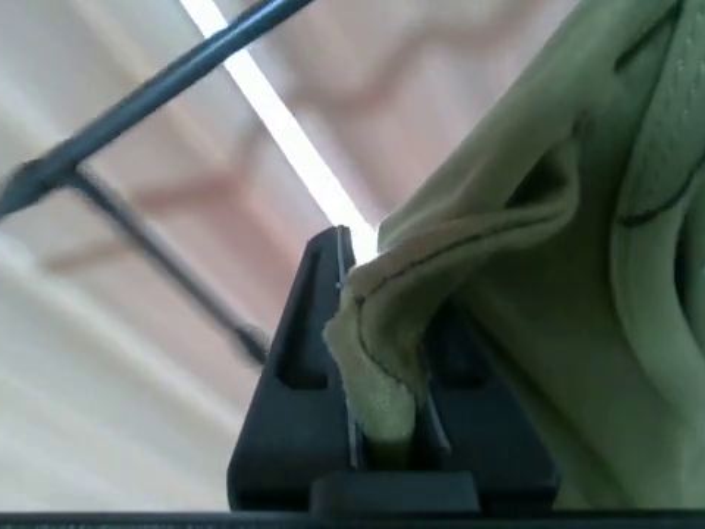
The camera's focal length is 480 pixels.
1. What's the distance to the point at x=263, y=116 from the camera position? (in cm)
Approx. 55.2 cm.
2. What depth does the camera see the point at x=432, y=56 at? (in cm)
Approx. 53.7 cm.
3. Depth of the point at x=257, y=81 from the viewer? (in cm)
Approx. 52.0 cm.
4. the point at x=37, y=21 or the point at x=82, y=156 nearer to camera
The point at x=82, y=156.
5. Say whether the point at x=44, y=122 is located less than 30 cm from the camera that shot this.
No.
